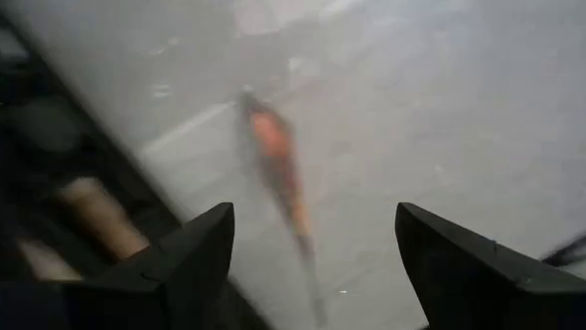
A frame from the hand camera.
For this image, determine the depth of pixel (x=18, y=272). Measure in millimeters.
I'd estimate 84 mm.
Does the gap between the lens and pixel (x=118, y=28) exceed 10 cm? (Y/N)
Y
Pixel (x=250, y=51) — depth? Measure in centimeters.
I'd estimate 20.9 cm.
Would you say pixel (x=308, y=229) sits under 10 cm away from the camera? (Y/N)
N
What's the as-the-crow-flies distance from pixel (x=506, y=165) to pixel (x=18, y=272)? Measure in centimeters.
34.1 cm or so.
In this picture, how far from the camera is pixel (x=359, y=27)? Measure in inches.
Close to 8.6 in.
